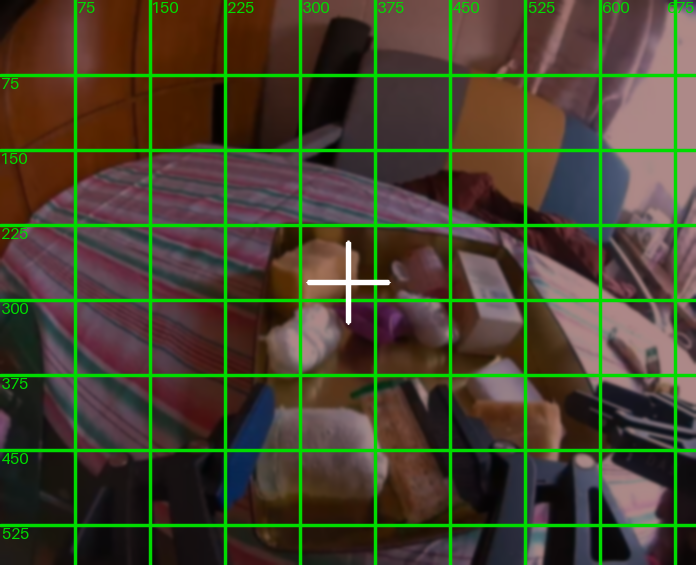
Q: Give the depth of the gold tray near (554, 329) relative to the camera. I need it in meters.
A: approx. 0.242m
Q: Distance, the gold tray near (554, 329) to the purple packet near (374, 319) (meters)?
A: approx. 0.191m
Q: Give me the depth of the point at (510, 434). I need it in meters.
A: approx. 0.150m
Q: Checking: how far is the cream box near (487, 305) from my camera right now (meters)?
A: approx. 0.241m
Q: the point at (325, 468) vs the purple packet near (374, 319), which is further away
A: the purple packet near (374, 319)
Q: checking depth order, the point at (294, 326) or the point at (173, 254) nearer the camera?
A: the point at (294, 326)
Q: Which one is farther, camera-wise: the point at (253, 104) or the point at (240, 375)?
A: the point at (253, 104)
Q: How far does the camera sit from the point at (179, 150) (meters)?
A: approx. 0.586m
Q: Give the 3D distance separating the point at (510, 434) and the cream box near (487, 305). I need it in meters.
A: approx. 0.121m
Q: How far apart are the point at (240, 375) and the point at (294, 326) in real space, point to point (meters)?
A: approx. 0.062m
